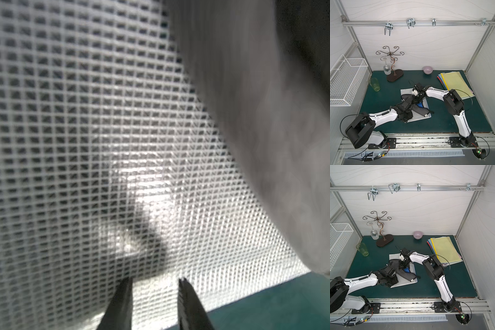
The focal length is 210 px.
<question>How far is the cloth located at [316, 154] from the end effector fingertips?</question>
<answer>89 mm</answer>
